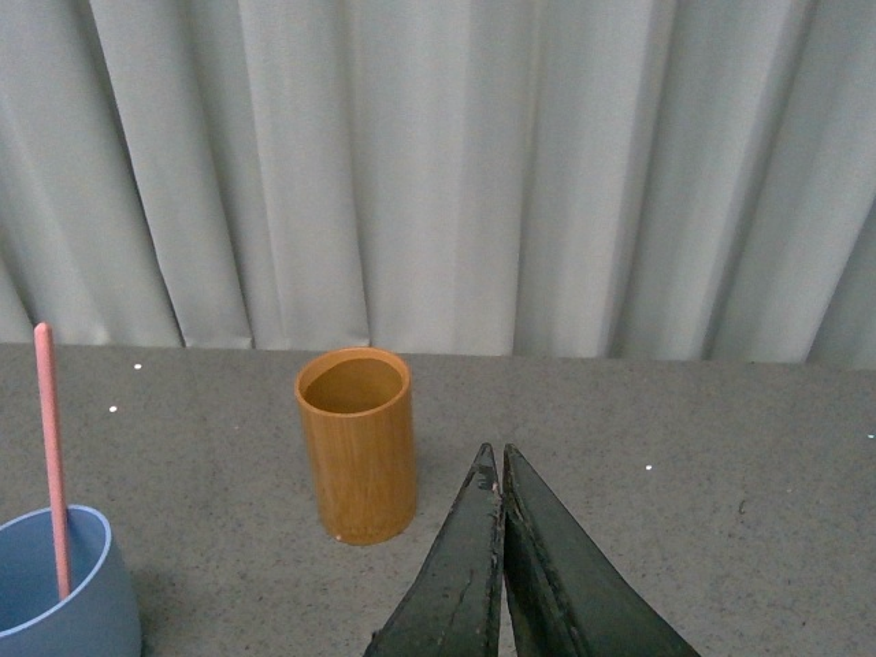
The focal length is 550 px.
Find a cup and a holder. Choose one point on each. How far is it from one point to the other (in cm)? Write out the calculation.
Cup: at (63, 602), depth ≈ 25.8 cm
Holder: at (359, 444), depth ≈ 36.0 cm
Difference across the image ≈ 13.9 cm
Depth difference = 36.0 - 25.8 = 10.2 cm
Straight-line distance = √(difference across the image² + depth difference²) = √(13.9² + 10.2²) = 17.2 cm
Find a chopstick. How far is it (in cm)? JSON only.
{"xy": [51, 459], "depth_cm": 27.0}
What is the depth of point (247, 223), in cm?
59.8
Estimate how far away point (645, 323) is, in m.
0.68
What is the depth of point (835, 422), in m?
0.55
